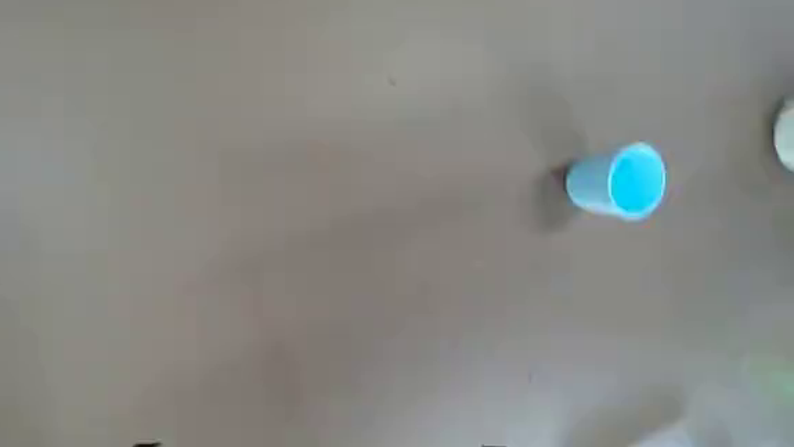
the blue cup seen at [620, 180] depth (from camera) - 61.1 cm
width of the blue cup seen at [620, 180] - 7.3 cm
